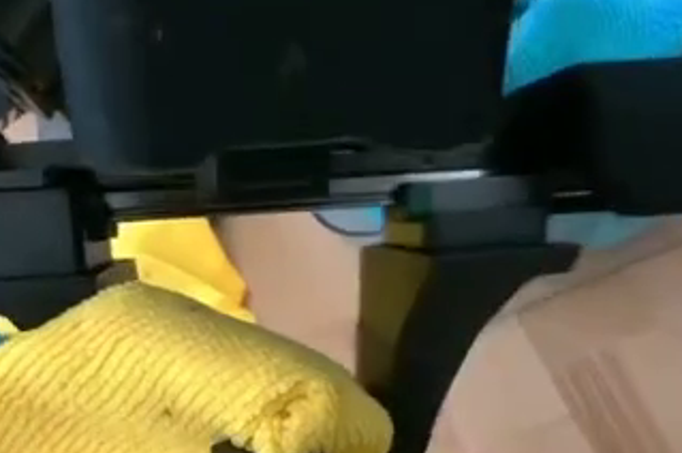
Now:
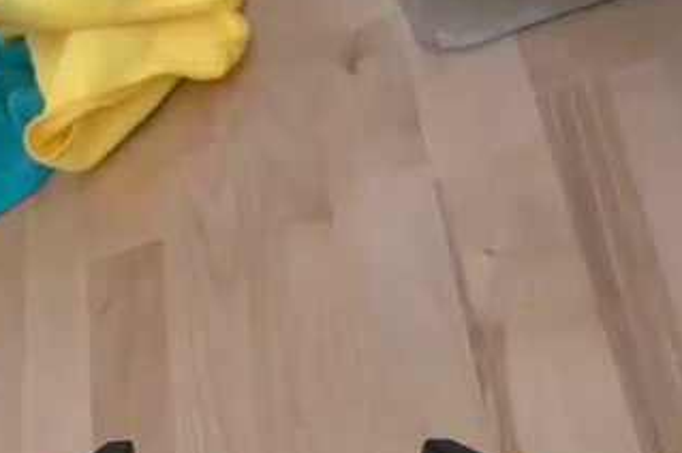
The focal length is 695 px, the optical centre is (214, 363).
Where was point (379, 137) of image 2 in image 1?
hidden
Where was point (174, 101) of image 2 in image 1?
hidden
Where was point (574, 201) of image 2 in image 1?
out of view
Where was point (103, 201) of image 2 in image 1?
out of view
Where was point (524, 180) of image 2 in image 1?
out of view
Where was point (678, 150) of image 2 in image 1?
out of view
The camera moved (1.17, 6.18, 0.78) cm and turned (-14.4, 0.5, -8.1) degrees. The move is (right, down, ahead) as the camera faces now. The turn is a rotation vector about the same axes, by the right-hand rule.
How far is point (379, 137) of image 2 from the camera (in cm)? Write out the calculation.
Match in image 1: hidden, so can't triangulate
Estimated depth ≈ 32.2 cm
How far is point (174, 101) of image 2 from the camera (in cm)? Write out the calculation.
Match in image 1: hidden, so can't triangulate
Estimated depth ≈ 39.2 cm
